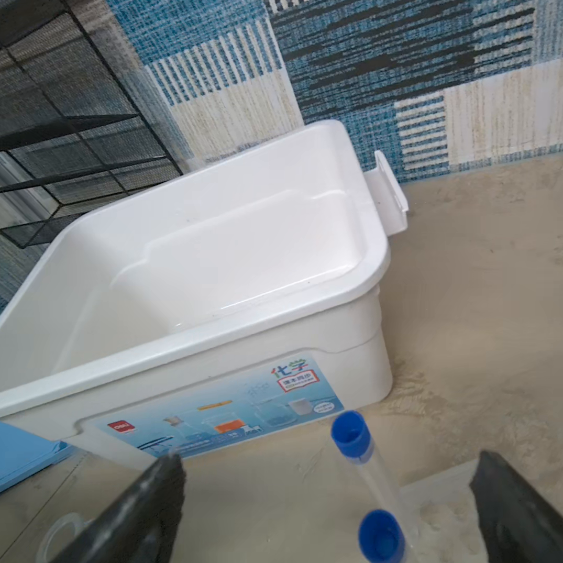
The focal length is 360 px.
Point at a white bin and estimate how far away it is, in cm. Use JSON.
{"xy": [228, 263], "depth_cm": 44.0}
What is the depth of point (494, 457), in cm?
9.0
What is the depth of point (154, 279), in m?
0.440
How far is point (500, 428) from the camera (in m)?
0.285
